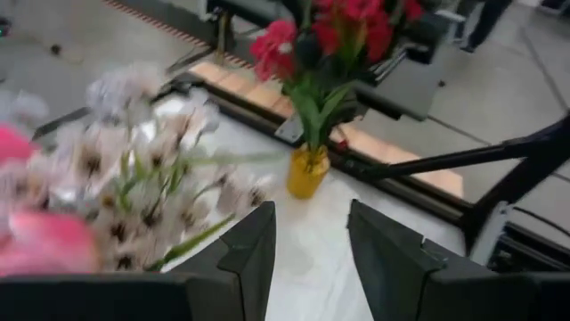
I want to know how far the surface at [328, 115] is from the camera. -> 0.41 m
I want to know how far the surface at [449, 179] is from the camera. -> 0.69 m
I want to know how far the surface at [492, 113] is from the camera. -> 2.97 m
I want to know how far the surface at [132, 45] is from the camera. -> 2.49 m
I want to know how far the surface at [470, 89] is from the camera. -> 3.27 m
